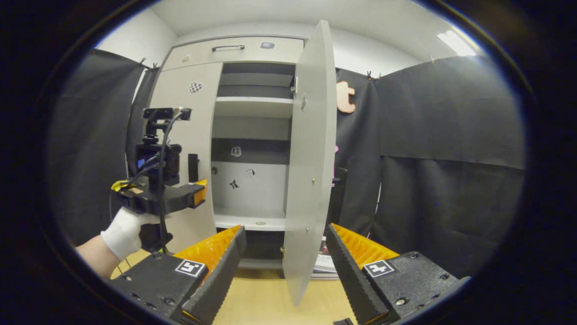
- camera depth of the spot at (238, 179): 55 centimeters.
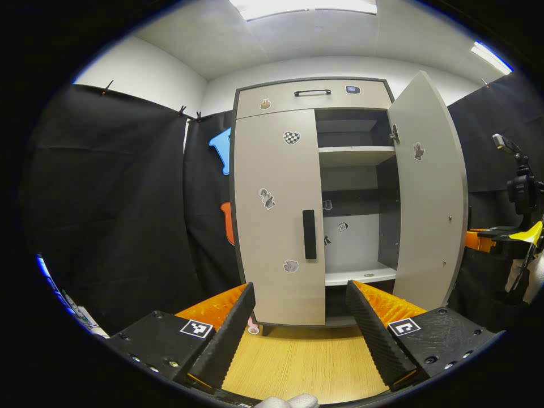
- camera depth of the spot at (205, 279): 128 centimeters.
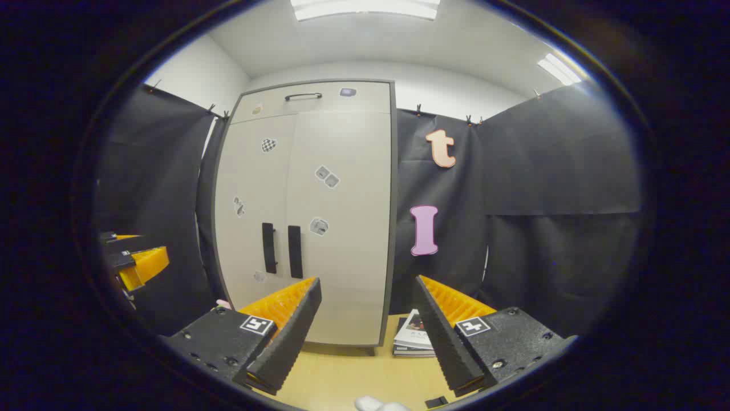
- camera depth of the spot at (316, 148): 43 centimeters.
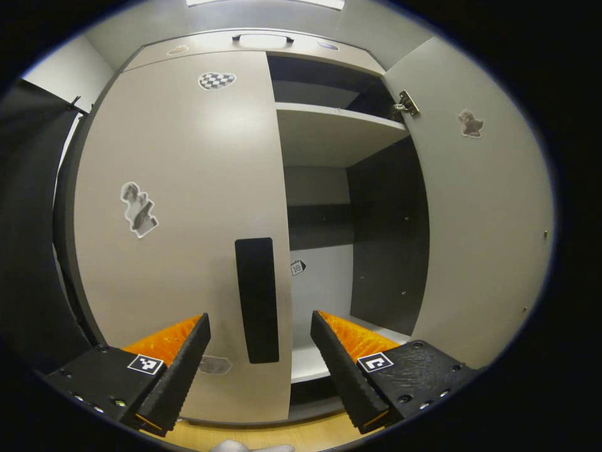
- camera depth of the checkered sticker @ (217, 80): 19 centimeters.
